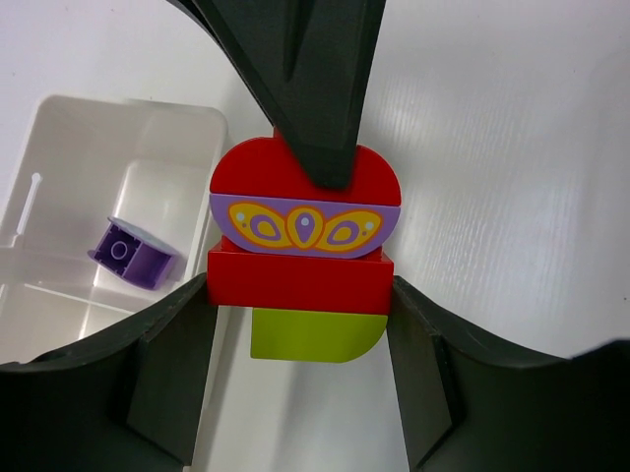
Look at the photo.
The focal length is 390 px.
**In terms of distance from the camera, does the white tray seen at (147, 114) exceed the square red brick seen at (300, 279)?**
Yep

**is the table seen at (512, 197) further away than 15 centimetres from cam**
Yep

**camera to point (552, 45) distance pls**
~29.1 centimetres

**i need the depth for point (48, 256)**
~28.1 centimetres

